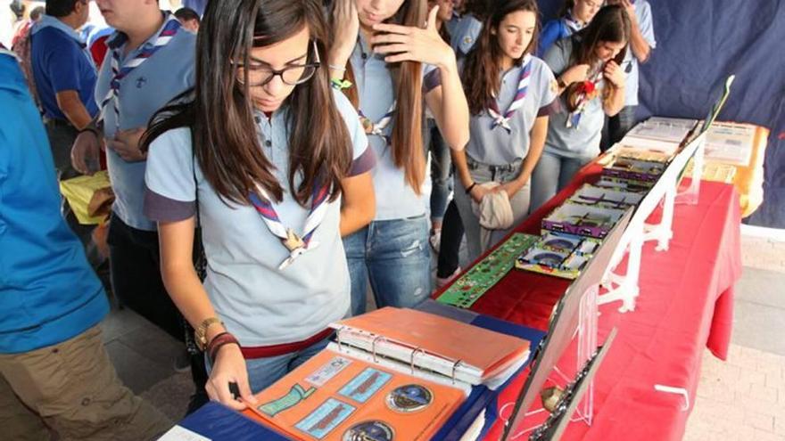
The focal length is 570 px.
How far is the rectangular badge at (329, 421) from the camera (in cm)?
80.7
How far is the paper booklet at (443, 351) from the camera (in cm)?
93.4
